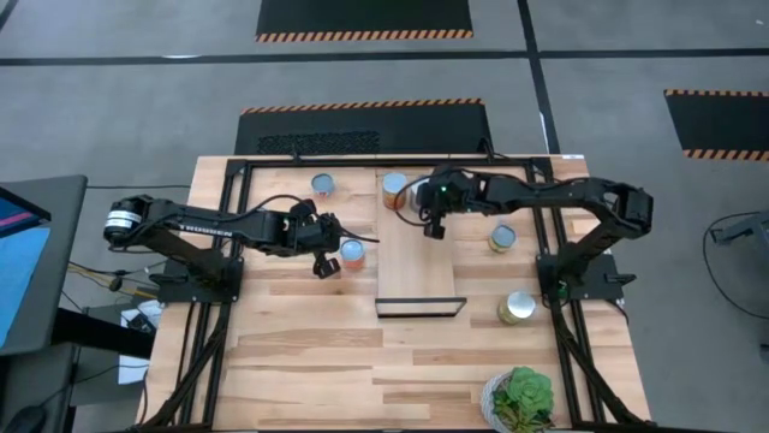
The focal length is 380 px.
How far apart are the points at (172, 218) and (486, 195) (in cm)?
59.3
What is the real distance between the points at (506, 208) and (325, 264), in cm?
41.4
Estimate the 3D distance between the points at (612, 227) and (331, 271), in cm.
56.9
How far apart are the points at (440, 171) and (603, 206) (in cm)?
31.8
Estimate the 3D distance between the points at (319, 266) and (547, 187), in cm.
51.3
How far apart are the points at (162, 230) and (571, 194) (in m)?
0.735
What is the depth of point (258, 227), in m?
0.718
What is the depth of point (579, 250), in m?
0.848
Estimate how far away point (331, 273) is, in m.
0.866
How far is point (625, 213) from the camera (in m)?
0.676
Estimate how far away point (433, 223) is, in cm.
91.4
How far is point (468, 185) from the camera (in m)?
0.807
